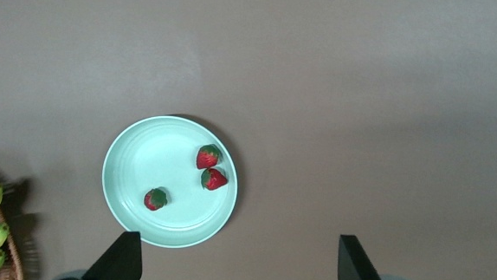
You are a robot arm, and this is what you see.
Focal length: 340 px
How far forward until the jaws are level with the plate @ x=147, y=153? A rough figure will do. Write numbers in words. Three hundred thirty-three millimetres
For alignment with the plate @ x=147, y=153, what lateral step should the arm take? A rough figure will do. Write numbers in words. Left one hundred fifty-nine millimetres
